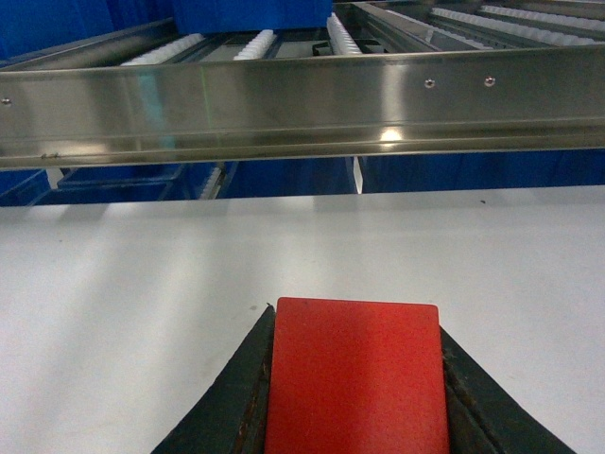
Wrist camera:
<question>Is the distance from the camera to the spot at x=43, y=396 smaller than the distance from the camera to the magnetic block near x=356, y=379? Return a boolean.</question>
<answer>false</answer>
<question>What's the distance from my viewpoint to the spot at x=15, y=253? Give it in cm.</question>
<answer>approximately 43.4 cm</answer>
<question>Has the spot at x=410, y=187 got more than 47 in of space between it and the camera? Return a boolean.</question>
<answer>false</answer>
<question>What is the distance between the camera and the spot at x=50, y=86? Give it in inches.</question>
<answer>approximately 14.3 in</answer>
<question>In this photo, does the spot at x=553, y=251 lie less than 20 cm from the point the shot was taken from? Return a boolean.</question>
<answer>false</answer>
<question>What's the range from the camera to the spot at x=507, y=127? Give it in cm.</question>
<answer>approximately 38.9 cm</answer>
